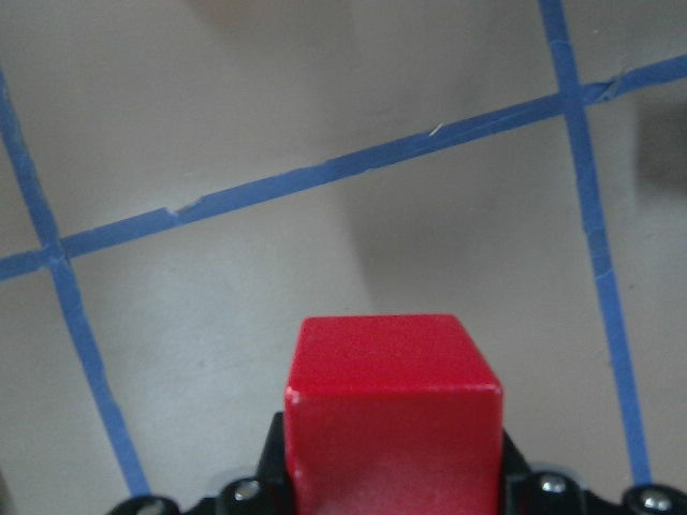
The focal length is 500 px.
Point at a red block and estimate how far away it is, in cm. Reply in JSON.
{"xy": [394, 397], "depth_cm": 11.4}
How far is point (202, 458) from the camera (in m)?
0.246
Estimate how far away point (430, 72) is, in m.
0.223
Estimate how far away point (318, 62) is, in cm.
22.0
